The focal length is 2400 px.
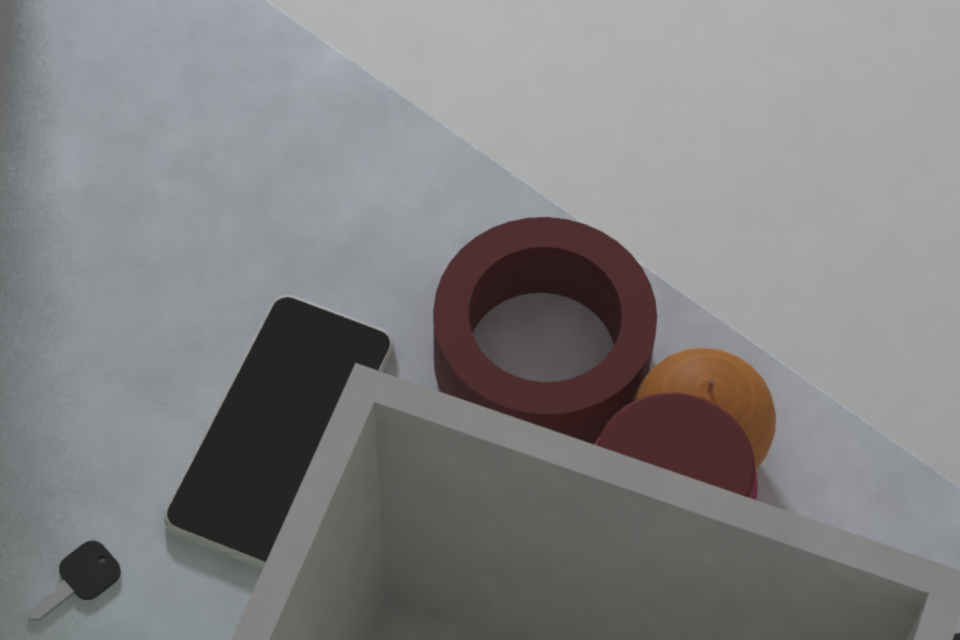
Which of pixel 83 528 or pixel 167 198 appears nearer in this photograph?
pixel 83 528

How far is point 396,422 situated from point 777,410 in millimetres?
301

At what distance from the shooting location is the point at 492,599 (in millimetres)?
1112

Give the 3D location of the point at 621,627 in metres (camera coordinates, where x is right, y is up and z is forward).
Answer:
(0.064, -0.139, 1.084)

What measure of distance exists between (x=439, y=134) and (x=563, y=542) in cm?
33.7

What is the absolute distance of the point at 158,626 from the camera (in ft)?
3.803

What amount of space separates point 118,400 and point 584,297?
0.243m

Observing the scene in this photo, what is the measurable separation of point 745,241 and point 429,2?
15.44 inches

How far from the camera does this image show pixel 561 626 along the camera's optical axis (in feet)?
3.639

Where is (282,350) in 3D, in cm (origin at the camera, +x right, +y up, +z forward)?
(-10.0, -1.5, 122.2)

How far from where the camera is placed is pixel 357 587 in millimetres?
1078

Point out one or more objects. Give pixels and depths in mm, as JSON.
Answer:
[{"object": "phone", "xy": [270, 427], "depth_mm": 1201}]

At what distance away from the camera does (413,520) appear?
106.5cm

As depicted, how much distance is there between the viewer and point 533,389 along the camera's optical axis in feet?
3.835

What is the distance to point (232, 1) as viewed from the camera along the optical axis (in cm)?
133.4

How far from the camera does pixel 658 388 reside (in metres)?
1.160

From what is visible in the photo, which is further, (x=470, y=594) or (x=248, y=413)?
(x=248, y=413)

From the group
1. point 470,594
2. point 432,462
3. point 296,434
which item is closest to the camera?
point 432,462
